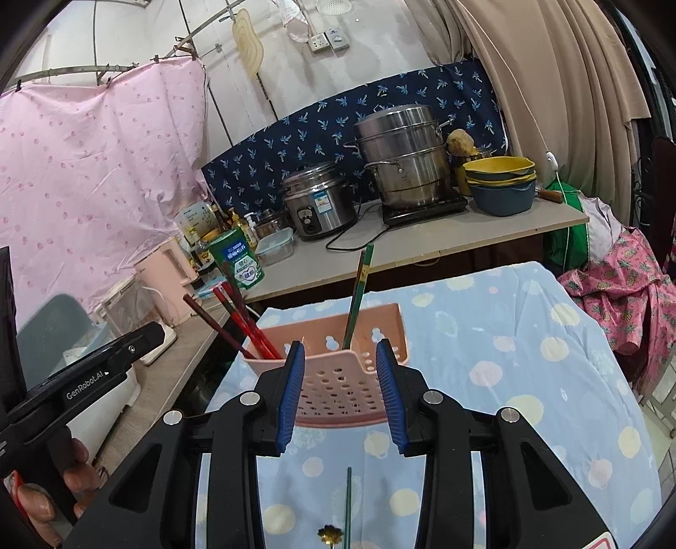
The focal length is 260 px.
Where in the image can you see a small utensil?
(331, 534)

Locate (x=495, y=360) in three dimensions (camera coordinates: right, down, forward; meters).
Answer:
(0.226, 0.110, 0.320)

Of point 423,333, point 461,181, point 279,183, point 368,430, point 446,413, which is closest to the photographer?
point 446,413

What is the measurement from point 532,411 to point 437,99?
113.1cm

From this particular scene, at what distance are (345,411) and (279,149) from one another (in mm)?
1116

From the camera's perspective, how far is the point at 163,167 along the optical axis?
886 mm

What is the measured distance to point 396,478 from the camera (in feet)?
0.766

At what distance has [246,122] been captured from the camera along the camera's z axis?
1.088m

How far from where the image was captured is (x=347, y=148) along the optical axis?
3.367 feet

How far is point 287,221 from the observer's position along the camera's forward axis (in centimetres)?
112.8

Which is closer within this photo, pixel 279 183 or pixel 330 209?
pixel 330 209

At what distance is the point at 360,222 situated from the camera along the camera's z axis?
98.9 centimetres

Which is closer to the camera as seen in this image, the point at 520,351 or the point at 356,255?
the point at 520,351

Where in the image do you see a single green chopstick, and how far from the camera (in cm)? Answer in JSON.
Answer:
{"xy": [348, 503], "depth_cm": 22.1}

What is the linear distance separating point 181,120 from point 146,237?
0.619 metres

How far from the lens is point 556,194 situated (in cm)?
58.6

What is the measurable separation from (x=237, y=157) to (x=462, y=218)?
3.395ft

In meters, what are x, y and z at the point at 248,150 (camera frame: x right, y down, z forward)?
(-0.434, -0.634, 1.072)

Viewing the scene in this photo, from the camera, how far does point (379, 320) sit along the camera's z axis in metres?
0.300
